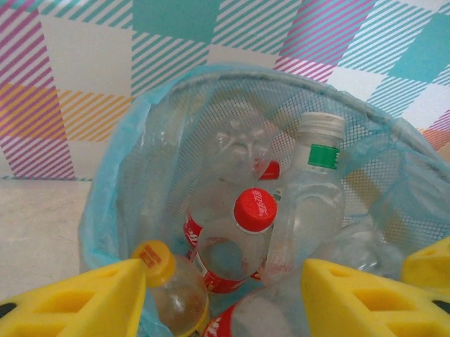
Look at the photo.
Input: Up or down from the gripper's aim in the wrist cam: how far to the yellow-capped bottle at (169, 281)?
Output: 8.5 cm down
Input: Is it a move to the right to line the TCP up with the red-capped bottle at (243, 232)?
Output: Yes
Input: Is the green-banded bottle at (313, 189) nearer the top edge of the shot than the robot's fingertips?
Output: Yes
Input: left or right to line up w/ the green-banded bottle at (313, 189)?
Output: Right
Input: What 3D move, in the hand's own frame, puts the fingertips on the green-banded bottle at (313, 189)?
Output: 7.8 cm right, 4.6 cm down and 13.5 cm forward
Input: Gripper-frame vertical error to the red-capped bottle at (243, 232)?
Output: 6.4 cm down
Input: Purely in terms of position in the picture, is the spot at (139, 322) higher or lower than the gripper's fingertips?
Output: Lower
